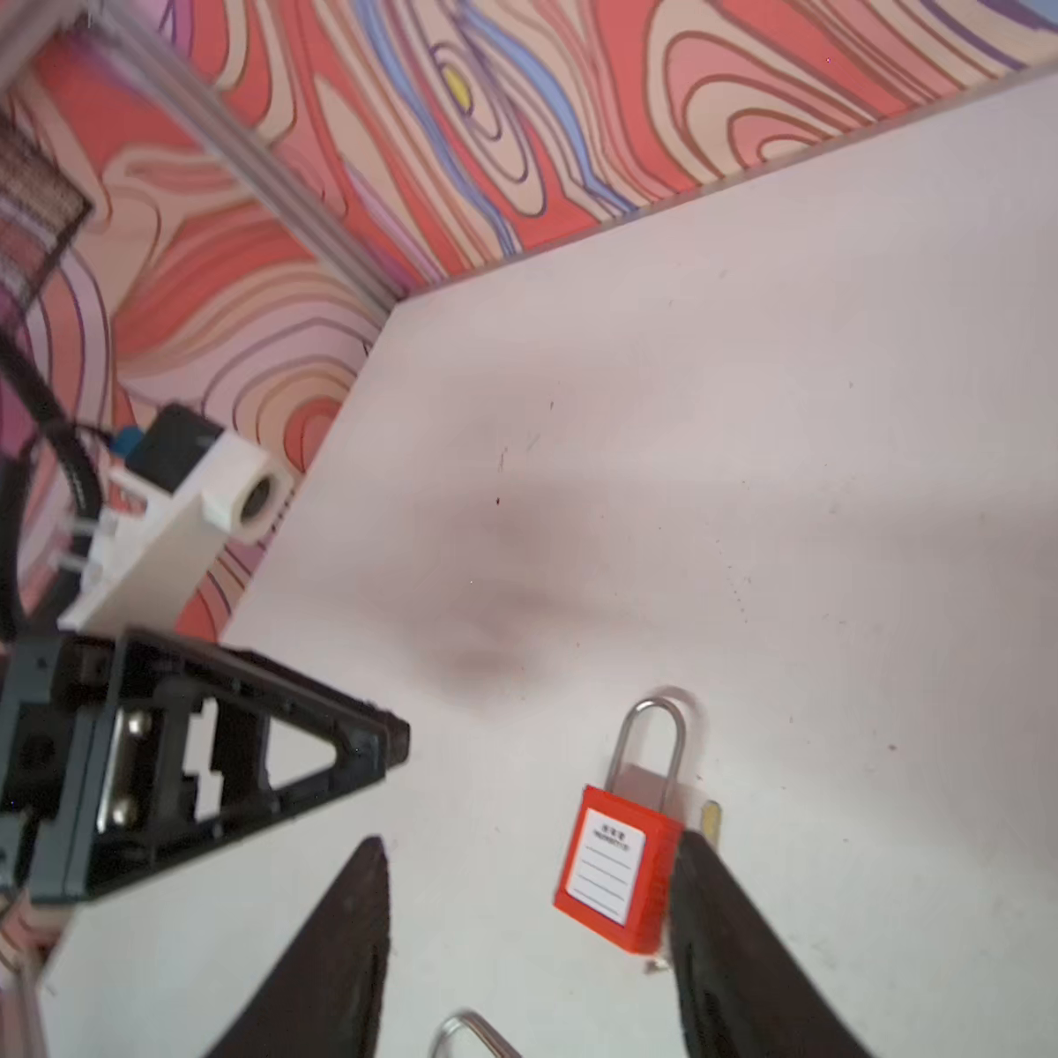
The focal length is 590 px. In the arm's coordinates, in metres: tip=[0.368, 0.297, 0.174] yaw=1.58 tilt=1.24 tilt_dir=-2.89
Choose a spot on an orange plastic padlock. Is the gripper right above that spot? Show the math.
Orange plastic padlock: pixel (621, 857)
Spot straight below the gripper: (787, 960)
Offset right in the image ≈ -0.048 m
Offset up in the image ≈ 0.032 m
Image right, in the arm's axes = (cos(yaw), sin(yaw)) = (cos(1.58), sin(1.58)) = (-0.009, 1.000)
Image up, in the arm's axes = (-sin(yaw), cos(yaw)) = (-1.000, -0.009)
Move = offset right × image right + offset up × image up = -0.048 × (-0.009, 1.000) + 0.032 × (-1.000, -0.009) = (-0.032, -0.048) m
Target = tip + move = (0.368, 0.297) + (-0.032, -0.048) = (0.336, 0.249) m
Distance to move = √((-0.032)² + (-0.048)²) = 0.058 m
Lined up (within 0.02 m)? 0.058 ≥ 0.02, so no
